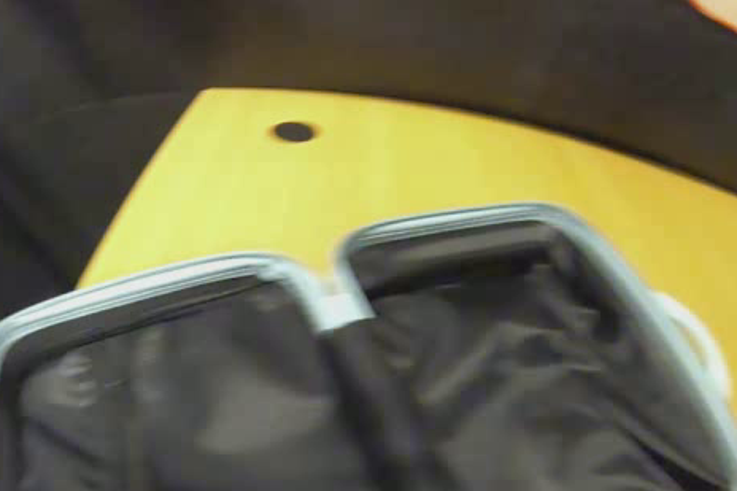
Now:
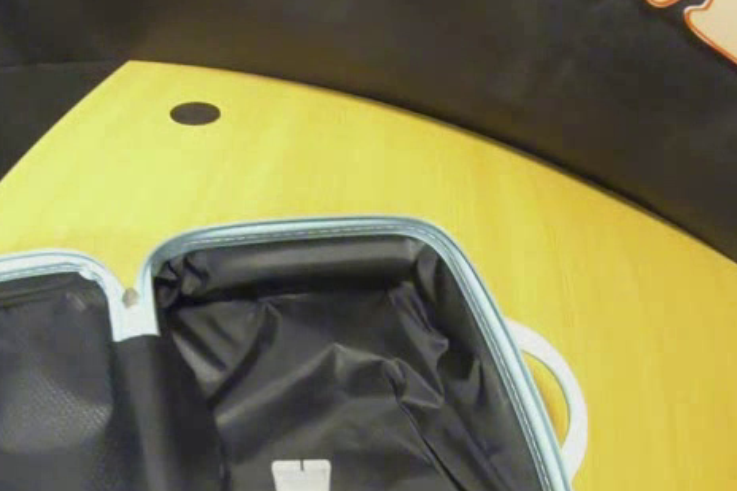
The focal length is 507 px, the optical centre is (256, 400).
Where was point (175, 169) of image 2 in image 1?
[295, 183]
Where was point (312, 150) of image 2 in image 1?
[411, 156]
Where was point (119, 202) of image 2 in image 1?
[254, 218]
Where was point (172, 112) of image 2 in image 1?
[271, 132]
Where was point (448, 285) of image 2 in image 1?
[584, 259]
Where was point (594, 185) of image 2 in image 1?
[652, 161]
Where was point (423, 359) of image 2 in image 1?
[573, 330]
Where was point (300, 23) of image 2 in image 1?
[368, 38]
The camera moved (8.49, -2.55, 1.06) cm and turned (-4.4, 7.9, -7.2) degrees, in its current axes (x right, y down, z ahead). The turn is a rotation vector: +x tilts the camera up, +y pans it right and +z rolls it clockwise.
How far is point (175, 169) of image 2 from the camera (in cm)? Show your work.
Match in image 1: (295, 183)
Lens distortion: too large to triangulate
Estimated depth: about 43.3 cm
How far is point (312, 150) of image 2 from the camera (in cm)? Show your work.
Match in image 1: (411, 156)
Lens distortion: too large to triangulate
Estimated depth: about 46.4 cm
